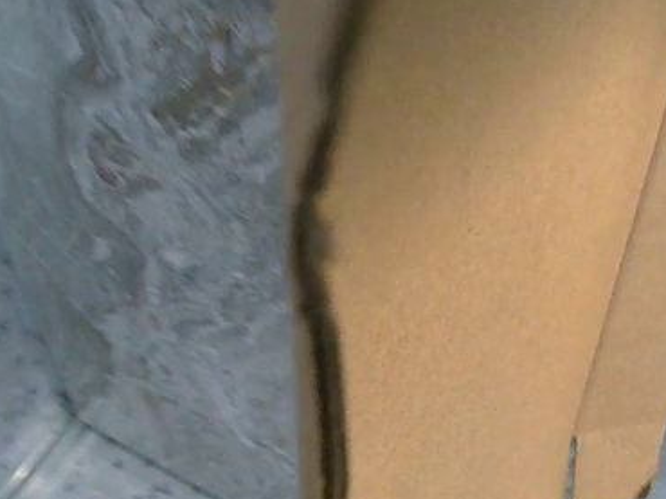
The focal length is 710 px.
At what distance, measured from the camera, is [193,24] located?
11.64 inches

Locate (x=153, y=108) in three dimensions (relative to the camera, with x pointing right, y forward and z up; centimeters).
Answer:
(-8.7, 34.3, 6.8)

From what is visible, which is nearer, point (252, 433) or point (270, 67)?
point (270, 67)

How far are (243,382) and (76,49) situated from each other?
0.837ft

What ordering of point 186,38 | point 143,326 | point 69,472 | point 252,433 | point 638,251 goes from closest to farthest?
1. point 638,251
2. point 186,38
3. point 143,326
4. point 252,433
5. point 69,472

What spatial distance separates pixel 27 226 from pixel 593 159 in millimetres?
422

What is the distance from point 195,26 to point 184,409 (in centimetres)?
37.5

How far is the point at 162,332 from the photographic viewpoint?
504mm

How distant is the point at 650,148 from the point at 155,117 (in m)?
0.24

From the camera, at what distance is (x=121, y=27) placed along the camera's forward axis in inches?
12.43

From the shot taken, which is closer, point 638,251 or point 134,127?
point 638,251

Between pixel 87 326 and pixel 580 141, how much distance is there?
47.8cm

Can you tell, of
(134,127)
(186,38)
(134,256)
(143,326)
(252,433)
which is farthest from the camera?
(252,433)

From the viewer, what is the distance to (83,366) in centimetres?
62.7

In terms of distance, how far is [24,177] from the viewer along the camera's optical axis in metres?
0.45

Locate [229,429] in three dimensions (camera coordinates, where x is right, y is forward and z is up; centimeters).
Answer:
(-8.5, 56.6, -14.7)

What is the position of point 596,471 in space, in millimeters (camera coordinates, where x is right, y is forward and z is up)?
(100, 264, -84)

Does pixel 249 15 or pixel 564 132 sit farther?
pixel 249 15

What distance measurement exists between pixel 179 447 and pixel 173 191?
1.161ft

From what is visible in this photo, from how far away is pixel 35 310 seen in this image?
1.949ft

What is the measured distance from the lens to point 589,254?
7.70 inches

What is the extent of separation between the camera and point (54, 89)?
14.54 inches

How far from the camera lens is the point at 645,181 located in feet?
0.65
